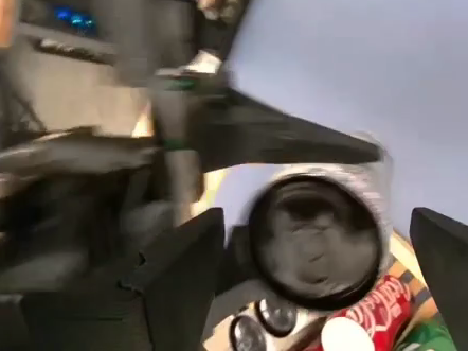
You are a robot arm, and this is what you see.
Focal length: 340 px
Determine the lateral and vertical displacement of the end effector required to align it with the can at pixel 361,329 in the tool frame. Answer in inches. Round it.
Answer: 2 inches right and 8 inches down
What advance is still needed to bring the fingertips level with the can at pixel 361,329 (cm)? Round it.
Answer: about 14 centimeters
